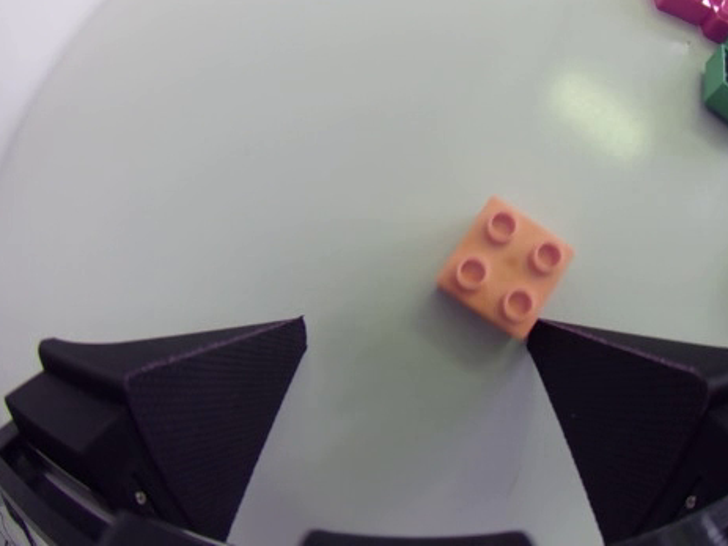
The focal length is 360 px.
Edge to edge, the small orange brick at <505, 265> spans 29 mm.
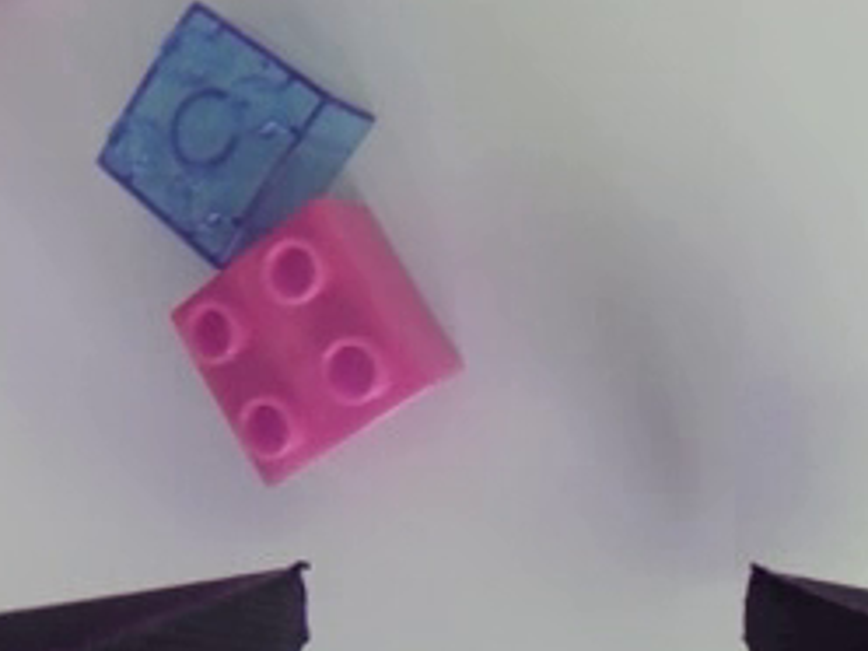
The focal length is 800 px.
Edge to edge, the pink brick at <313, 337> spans 33 mm.
